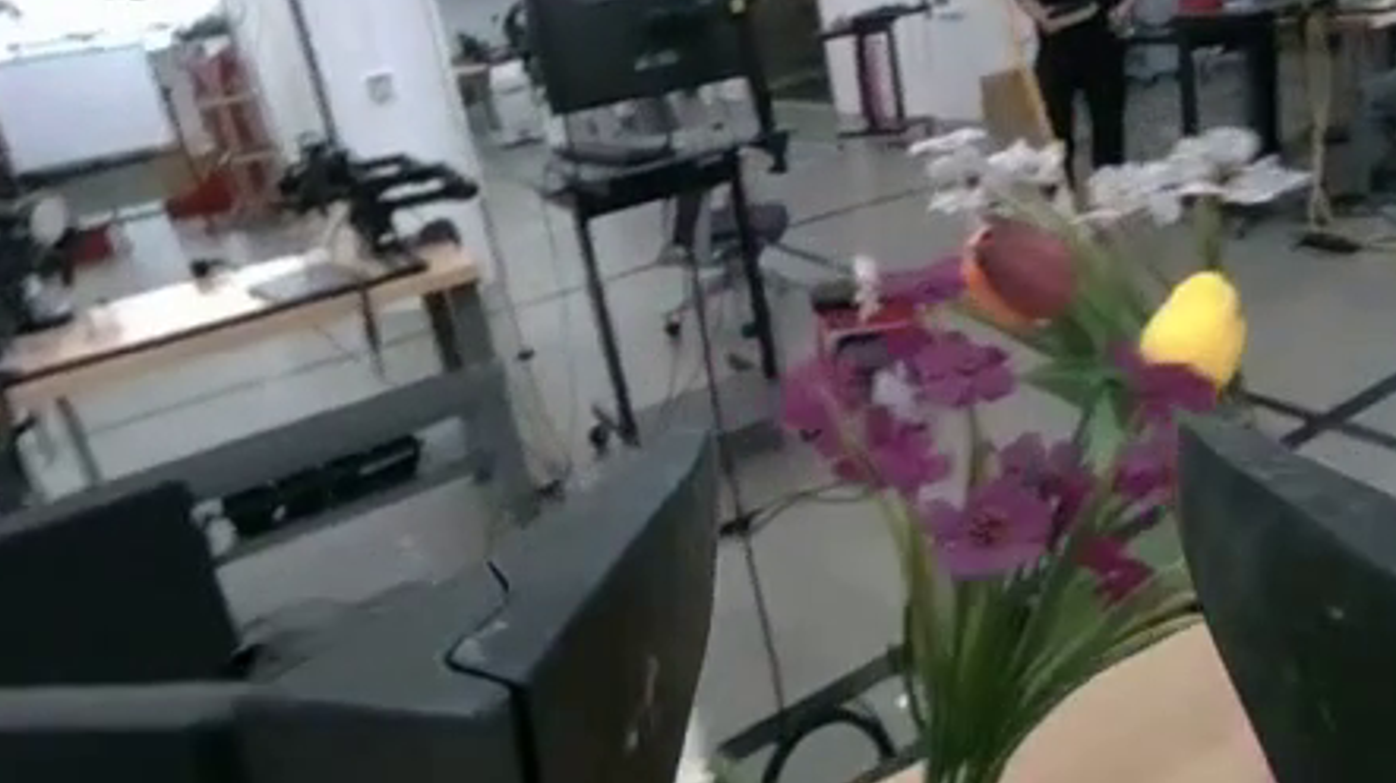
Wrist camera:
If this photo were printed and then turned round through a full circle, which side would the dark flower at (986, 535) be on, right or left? right
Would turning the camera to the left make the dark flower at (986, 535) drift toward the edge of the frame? yes
